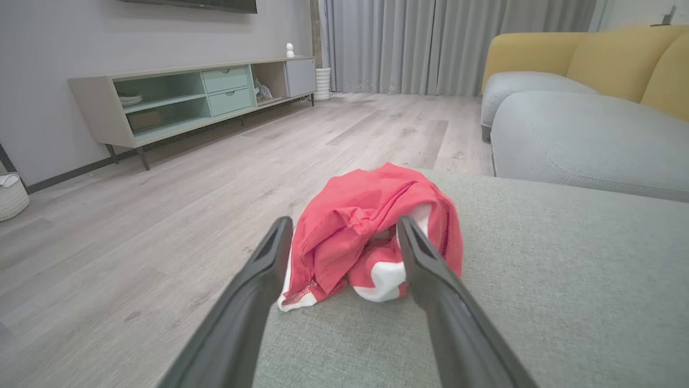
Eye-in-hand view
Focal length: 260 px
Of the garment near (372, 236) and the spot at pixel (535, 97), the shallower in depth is the garment near (372, 236).
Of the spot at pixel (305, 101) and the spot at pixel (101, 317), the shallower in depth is the spot at pixel (101, 317).
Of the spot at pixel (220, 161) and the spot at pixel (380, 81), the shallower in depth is the spot at pixel (220, 161).
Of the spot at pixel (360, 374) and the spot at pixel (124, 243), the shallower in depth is the spot at pixel (360, 374).
